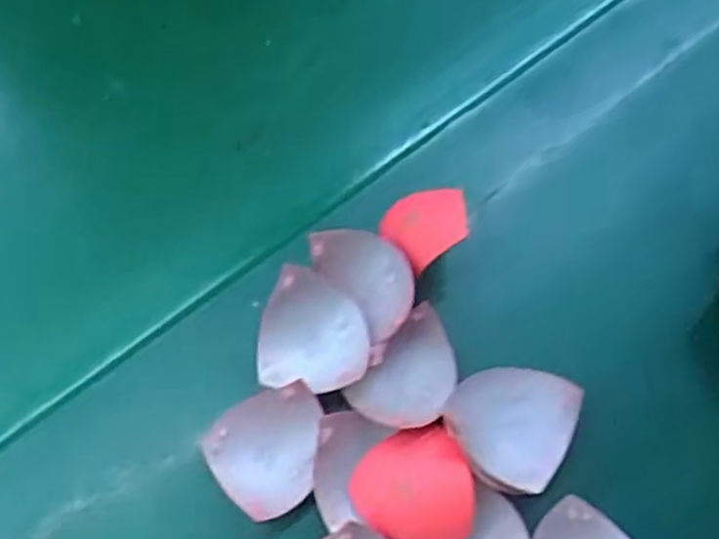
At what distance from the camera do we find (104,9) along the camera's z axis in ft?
1.967

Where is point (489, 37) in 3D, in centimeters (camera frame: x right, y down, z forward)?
(14.7, -26.2, 85.8)

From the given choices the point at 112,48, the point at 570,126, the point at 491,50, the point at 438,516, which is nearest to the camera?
the point at 438,516

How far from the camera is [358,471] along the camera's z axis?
0.370 m

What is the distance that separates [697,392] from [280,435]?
0.220m

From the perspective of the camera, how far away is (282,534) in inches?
14.91

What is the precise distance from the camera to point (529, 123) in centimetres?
45.2

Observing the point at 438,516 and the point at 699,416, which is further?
the point at 699,416

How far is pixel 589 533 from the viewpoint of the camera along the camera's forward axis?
36.2 centimetres

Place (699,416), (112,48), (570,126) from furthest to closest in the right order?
1. (112,48)
2. (570,126)
3. (699,416)

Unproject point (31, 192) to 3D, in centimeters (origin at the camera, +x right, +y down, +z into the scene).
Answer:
(-31.2, -7.3, 72.3)

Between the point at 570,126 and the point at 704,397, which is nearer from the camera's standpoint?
the point at 704,397

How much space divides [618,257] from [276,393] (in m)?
0.212

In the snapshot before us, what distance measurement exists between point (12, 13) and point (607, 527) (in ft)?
1.792

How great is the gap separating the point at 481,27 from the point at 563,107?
1.393ft

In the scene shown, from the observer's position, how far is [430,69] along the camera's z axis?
2.853ft

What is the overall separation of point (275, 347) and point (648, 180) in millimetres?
243

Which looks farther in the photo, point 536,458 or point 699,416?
point 699,416

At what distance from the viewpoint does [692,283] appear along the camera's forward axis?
0.425m

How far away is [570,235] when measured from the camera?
0.441 metres

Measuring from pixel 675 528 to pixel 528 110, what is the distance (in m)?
0.243

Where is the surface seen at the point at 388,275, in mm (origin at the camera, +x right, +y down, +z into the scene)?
(15, 3, 387)

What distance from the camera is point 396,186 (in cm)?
43.1
